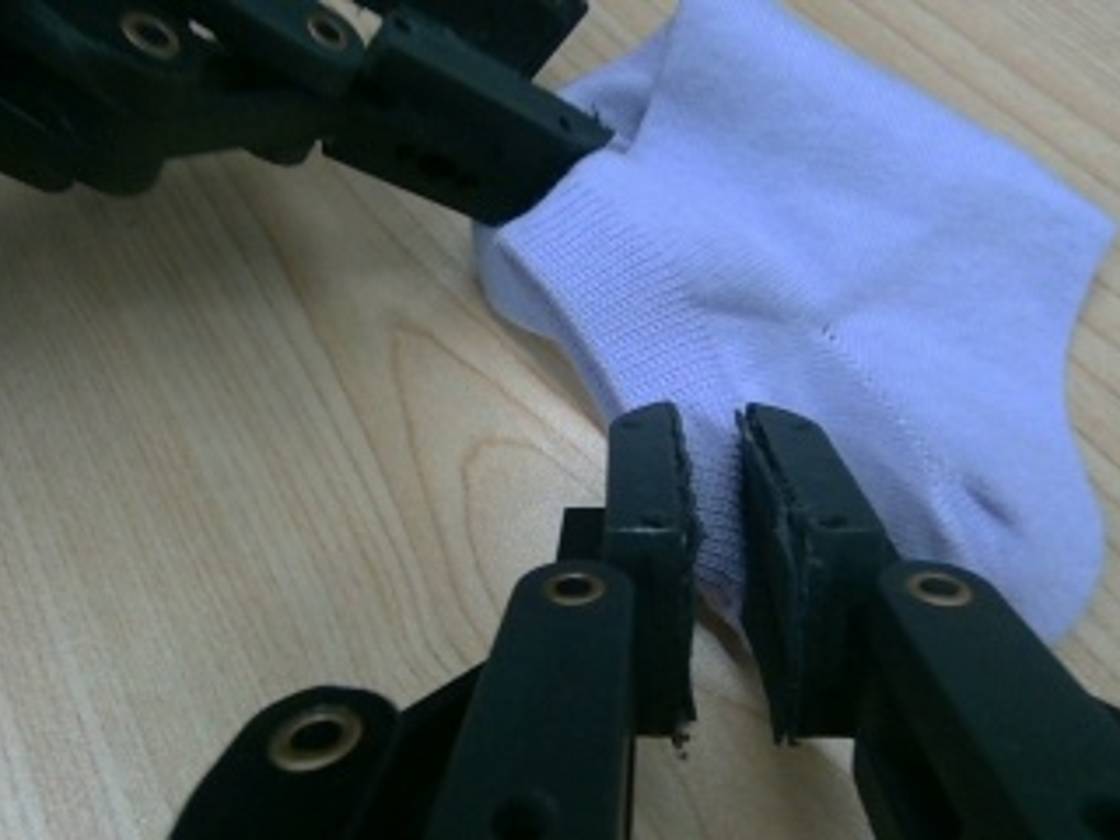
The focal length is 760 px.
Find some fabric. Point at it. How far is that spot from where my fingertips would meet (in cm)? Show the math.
Where the fingertips would meet: at (703, 463), depth: about 11.2 cm
Fabric: at (810, 253), depth: about 10.5 cm
Ahead = object depth - fingertip depth = 10.5 - 11.2 = -0.7 cm
Right of the fingertips: about 1.4 cm
Down from the fingertips: about -2.9 cm
Total distance = sqrt(ahead^2 + right^2 + down^2) = sqrt((-0.7)^2 + 1.4^2 + (-2.9)^2) = 3.3 cm
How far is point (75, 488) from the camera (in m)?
0.12
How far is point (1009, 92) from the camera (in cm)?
15.3
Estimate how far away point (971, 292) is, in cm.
10.6
